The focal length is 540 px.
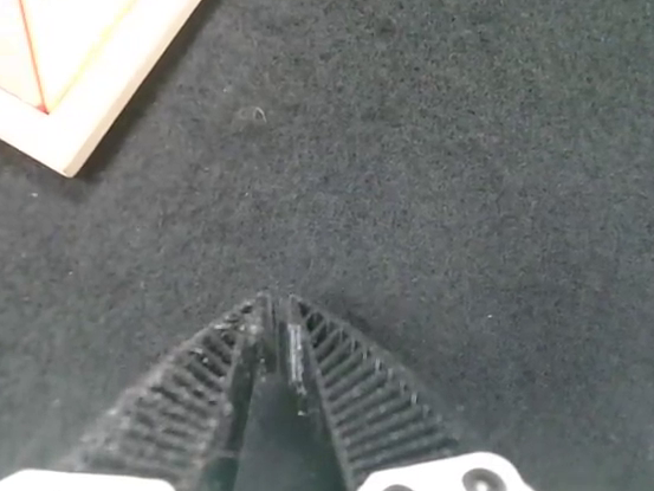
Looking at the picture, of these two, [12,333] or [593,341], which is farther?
[593,341]

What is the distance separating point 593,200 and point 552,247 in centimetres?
2.2

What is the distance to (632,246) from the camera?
176mm

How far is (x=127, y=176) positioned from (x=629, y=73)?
16.7 cm

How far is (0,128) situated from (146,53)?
4.1 cm

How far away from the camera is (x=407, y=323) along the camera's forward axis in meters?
0.154

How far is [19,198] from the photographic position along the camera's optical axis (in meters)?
0.133

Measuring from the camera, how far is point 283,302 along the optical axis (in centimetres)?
14.4

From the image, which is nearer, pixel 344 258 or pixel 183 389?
pixel 183 389

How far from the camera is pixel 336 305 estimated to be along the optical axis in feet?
0.492

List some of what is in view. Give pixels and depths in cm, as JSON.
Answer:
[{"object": "tray", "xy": [85, 115], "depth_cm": 13.4}]

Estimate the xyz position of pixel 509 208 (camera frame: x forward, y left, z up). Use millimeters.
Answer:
(168, -56, 11)

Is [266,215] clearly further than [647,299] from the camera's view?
No

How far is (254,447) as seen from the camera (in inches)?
5.24

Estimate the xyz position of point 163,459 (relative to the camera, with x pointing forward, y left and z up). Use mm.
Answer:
(84, 25, -33)

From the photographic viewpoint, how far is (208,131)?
0.485ft

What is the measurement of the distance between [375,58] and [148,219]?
83 millimetres

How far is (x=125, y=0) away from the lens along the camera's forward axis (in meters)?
0.142
